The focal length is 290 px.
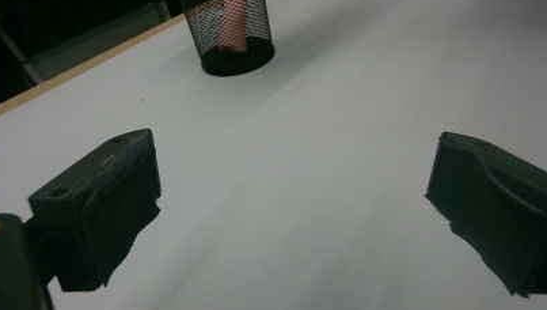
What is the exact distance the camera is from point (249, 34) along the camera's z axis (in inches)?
11.47

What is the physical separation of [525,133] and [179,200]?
0.740ft

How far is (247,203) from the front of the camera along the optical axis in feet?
0.593

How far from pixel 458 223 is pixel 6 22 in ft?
5.940

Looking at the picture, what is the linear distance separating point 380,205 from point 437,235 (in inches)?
1.22

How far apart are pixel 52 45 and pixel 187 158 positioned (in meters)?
1.679

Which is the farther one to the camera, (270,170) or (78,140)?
(78,140)

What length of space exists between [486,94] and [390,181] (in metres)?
0.118

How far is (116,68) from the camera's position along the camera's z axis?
369 mm

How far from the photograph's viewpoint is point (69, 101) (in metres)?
0.324

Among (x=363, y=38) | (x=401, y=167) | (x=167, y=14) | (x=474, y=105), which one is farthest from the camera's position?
(x=167, y=14)

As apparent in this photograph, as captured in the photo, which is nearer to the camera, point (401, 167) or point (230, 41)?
point (401, 167)

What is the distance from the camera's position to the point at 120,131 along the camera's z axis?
263 mm

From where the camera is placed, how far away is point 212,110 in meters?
0.262

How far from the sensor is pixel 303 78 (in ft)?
0.914

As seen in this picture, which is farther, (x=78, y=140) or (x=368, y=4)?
(x=368, y=4)

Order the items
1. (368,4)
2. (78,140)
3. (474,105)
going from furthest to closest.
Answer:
(368,4), (78,140), (474,105)

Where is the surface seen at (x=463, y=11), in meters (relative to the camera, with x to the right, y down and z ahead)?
(0.215, -0.162, 0.330)

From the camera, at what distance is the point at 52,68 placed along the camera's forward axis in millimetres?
1435

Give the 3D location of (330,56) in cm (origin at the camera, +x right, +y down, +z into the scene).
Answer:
(5.8, -10.1, 30.1)

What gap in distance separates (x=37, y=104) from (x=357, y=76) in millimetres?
353

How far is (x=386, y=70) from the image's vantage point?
0.872 feet

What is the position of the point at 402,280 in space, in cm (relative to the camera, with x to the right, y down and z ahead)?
(5.9, 5.7, 13.4)
